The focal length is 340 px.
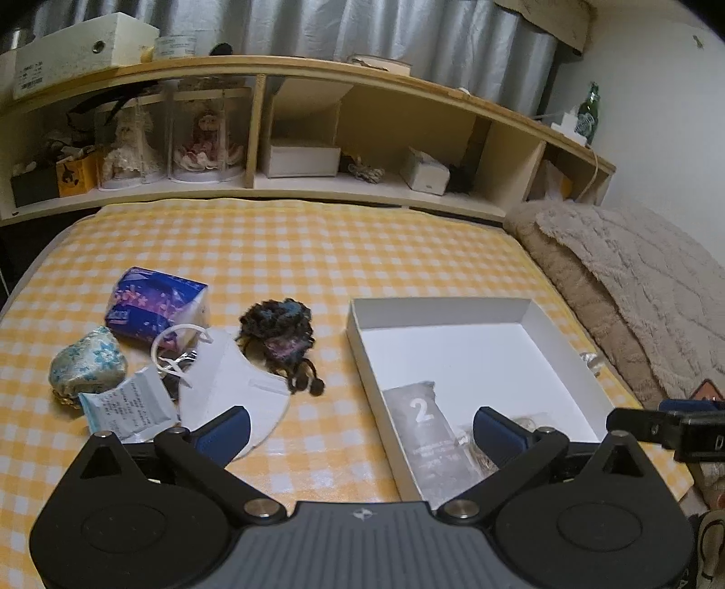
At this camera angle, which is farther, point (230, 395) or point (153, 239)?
point (153, 239)

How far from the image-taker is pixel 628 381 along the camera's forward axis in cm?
48.7

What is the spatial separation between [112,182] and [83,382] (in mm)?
583

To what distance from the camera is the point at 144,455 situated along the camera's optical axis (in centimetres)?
7.5

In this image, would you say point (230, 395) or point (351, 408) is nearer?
point (230, 395)

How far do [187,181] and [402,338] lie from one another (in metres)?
0.57

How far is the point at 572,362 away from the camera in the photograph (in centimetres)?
42.9

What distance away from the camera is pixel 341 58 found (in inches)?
28.07

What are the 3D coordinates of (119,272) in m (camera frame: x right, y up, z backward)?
(-0.361, 0.082, -0.407)

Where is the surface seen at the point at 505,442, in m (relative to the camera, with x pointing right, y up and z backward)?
(0.048, -0.039, -0.101)

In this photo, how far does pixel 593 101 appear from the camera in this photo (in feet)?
2.38

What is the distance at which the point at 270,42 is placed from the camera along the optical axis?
2.080ft

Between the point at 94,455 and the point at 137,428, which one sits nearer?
the point at 94,455

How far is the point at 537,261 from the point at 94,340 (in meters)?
0.84

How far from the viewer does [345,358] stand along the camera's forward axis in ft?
1.34

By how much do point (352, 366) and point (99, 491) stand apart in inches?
14.06

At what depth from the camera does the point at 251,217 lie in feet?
1.91

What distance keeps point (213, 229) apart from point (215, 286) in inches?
6.19

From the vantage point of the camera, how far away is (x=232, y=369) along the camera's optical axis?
34.1 cm

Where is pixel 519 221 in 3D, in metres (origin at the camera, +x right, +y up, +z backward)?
(0.394, 0.264, -0.754)

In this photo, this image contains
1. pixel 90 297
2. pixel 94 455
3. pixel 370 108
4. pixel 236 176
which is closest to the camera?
pixel 94 455

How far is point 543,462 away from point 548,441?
12 mm

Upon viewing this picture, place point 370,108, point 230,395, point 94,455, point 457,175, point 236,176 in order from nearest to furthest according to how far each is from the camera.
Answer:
1. point 94,455
2. point 230,395
3. point 236,176
4. point 370,108
5. point 457,175
